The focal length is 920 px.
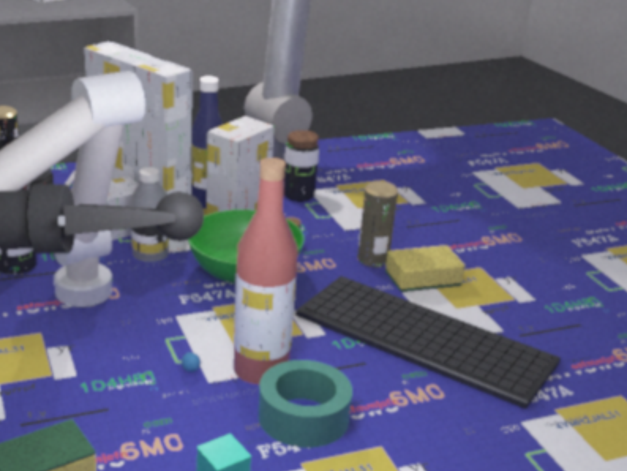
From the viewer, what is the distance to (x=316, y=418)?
42.64 inches

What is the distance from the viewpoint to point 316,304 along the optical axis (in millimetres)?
1367

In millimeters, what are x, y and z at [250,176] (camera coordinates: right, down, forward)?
(-109, -102, 1587)

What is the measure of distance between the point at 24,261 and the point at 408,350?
60.0 centimetres

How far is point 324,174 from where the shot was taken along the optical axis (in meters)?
1.83

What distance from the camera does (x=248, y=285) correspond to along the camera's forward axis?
1.14 m

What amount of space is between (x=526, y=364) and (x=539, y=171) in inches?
29.16

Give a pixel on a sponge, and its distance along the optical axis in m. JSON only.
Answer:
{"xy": [424, 269], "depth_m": 1.439}

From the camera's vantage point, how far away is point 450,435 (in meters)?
1.15

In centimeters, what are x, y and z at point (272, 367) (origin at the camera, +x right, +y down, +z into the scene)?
(-5.2, 16.8, 116.2)

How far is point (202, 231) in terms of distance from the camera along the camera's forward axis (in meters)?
1.48

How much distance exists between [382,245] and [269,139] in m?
0.28

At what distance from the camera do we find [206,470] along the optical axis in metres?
1.02

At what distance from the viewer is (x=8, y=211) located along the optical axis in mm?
1003
